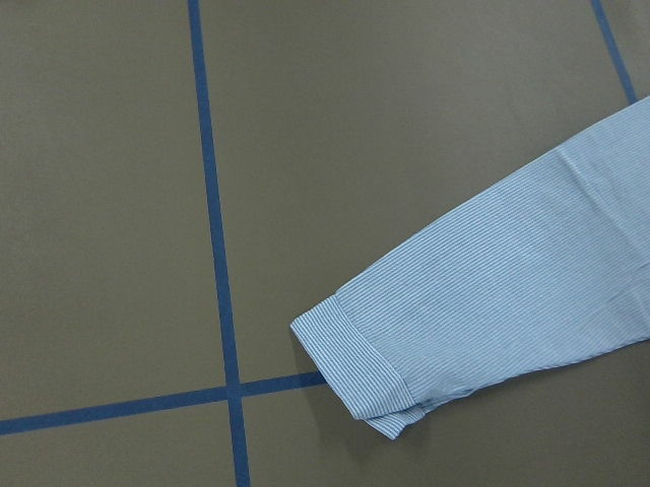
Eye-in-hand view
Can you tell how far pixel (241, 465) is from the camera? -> 340 mm.
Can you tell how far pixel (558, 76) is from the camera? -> 447 mm.
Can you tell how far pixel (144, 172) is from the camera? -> 390 mm.
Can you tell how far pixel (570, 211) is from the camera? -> 405 mm.
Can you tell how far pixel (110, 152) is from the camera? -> 392 mm.
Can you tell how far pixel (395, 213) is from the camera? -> 396 mm.
